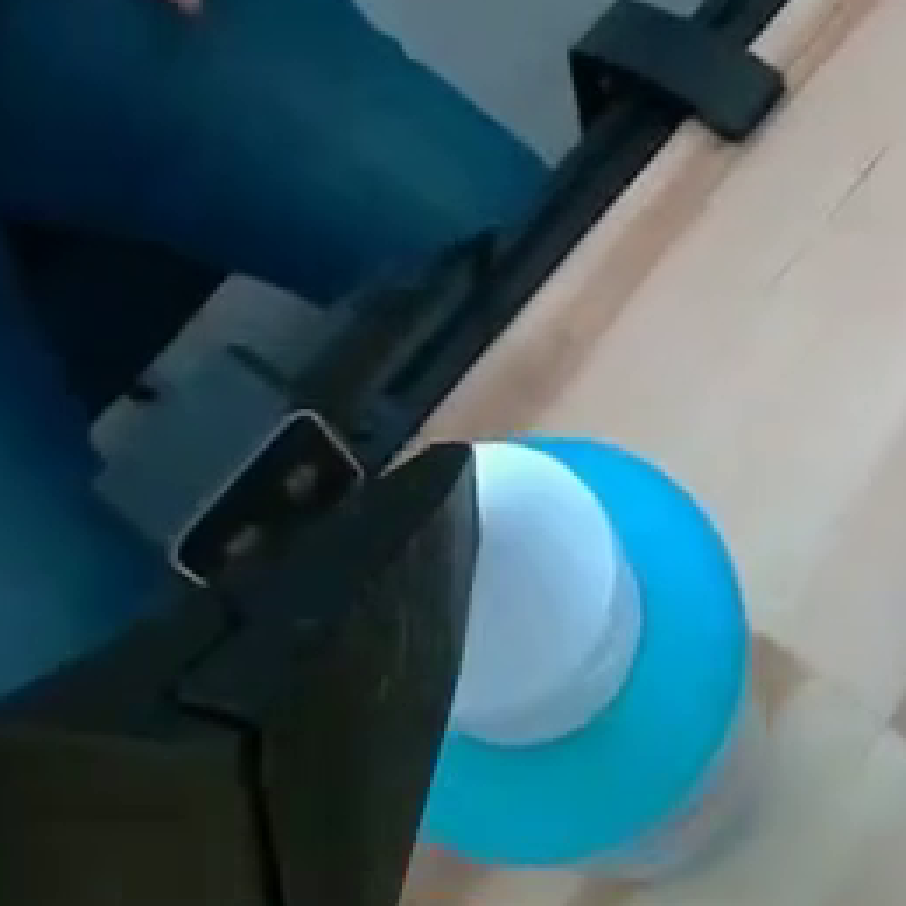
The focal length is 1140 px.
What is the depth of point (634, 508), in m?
0.143
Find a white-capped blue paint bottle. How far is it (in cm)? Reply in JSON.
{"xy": [599, 750], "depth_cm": 13.1}
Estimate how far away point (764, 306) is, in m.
0.307
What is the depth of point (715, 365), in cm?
29.9
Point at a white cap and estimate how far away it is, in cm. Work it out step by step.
Position in the image: (550, 634)
Edges: (540, 739), (562, 464)
Apparent span = √((562 - 540)² + (739 - 464)²) = 276 px
True span ≈ 3.1 cm
Depth = focal length · true span / apparent span = 1140 · 3.1 / 276 = 12.8 cm
